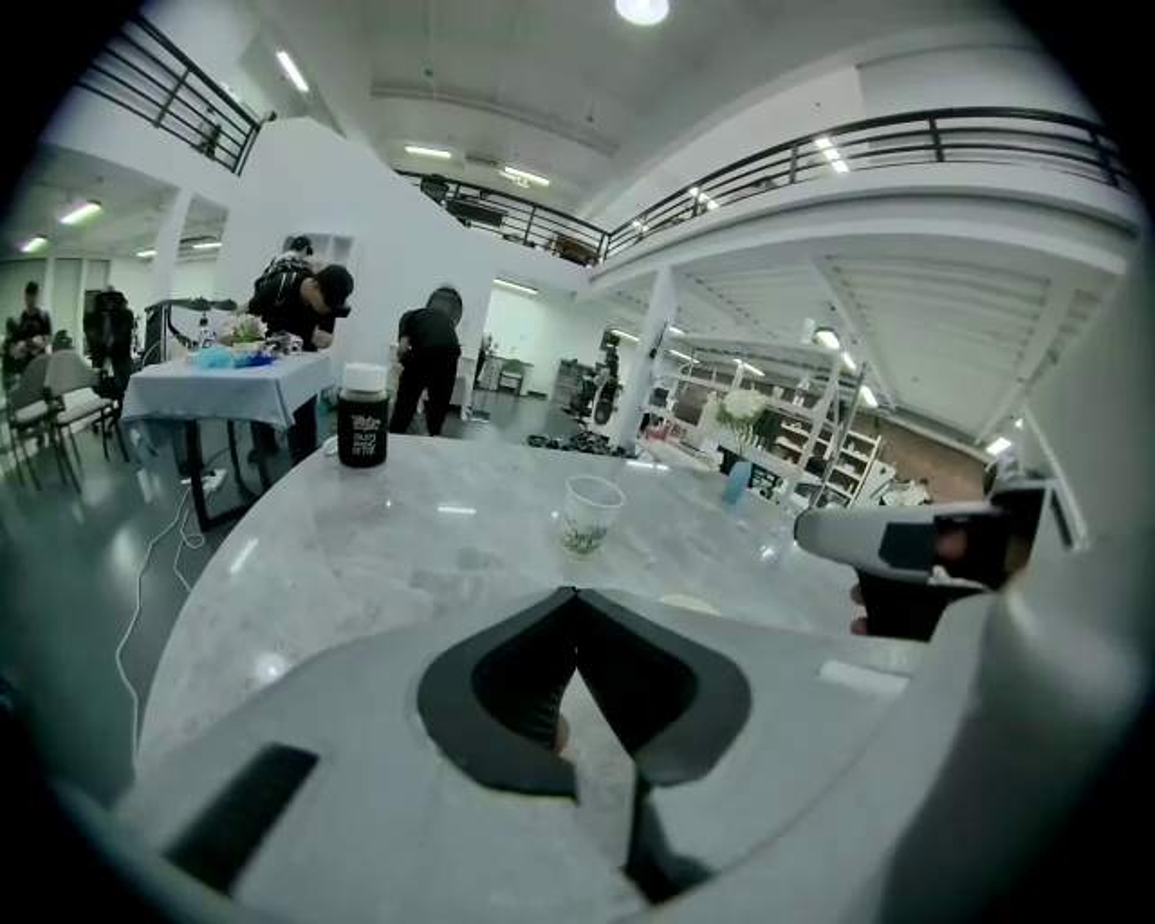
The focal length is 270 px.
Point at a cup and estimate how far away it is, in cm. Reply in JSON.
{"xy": [591, 506], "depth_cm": 30.0}
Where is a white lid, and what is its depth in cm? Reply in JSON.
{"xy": [363, 376], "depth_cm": 33.6}
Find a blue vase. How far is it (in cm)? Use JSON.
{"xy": [740, 477], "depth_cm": 65.3}
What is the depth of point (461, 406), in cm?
317.1
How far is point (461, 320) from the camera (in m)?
2.98
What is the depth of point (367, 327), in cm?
247.8
